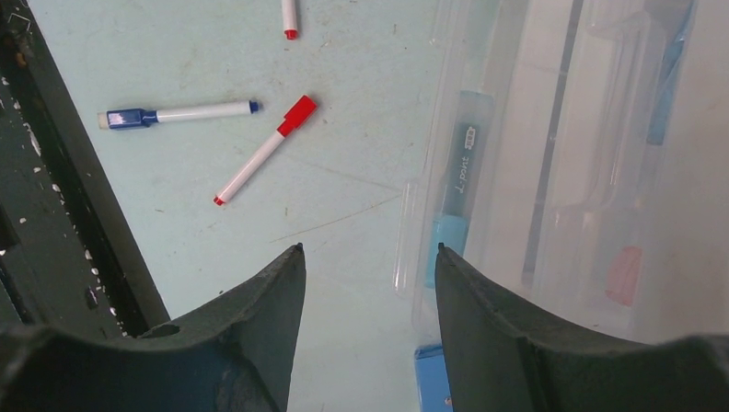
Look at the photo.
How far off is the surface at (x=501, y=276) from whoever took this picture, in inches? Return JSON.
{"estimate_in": 10.1}
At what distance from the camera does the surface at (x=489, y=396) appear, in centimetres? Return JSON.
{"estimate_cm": 8.1}
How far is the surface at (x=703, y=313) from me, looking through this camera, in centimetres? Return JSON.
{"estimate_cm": 10.6}
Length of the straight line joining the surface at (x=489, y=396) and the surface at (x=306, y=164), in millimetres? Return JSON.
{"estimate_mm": 250}
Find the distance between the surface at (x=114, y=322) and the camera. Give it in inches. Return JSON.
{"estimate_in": 12.0}
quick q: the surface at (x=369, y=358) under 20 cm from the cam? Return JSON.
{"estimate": false}
